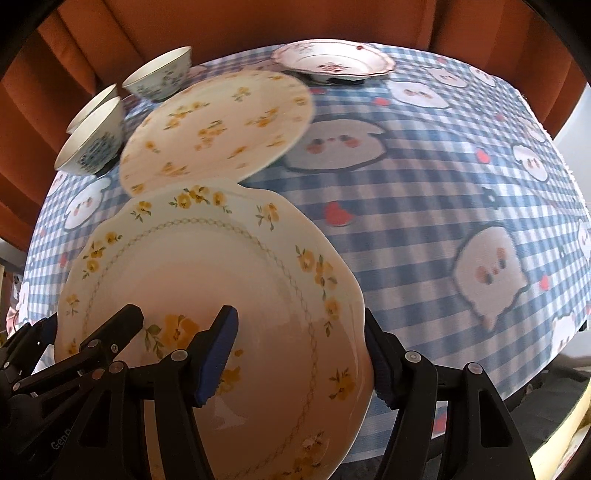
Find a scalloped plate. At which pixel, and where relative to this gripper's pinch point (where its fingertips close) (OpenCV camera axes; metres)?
(207, 281), offset (-0.053, -0.020, -0.001)

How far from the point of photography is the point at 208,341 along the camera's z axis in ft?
0.269

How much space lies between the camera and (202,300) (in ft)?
0.410

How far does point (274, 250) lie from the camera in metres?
0.121

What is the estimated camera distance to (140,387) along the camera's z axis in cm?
5.6

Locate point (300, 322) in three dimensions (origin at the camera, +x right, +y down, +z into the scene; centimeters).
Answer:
(0.3, 3.4, 10.9)

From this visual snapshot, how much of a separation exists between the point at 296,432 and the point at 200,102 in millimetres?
326

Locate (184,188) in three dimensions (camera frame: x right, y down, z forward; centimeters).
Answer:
(-7.1, -4.2, 13.0)

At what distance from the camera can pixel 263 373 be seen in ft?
0.346

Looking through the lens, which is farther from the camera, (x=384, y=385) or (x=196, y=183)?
(x=196, y=183)

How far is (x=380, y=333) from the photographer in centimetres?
8.6

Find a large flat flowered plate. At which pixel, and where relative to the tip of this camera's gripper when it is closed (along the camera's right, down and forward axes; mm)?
[217,125], offset (-84, -175, 80)

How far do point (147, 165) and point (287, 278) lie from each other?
0.176m

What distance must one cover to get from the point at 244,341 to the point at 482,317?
0.176 meters

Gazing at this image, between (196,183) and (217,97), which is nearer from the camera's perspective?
(196,183)

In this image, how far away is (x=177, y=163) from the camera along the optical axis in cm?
19.0

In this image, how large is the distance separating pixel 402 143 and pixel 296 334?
0.662 ft

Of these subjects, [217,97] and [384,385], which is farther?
[217,97]

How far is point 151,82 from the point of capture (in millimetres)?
211
